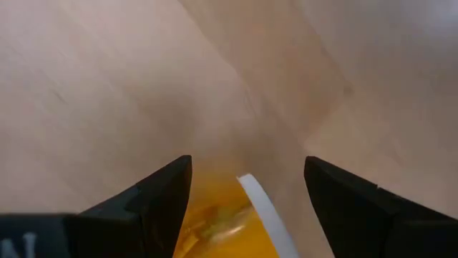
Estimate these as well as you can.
[request] Is the orange bottle at (x=214, y=214) less than 50 mm from the gripper's fingertips?
1) No
2) Yes
[reply] 2
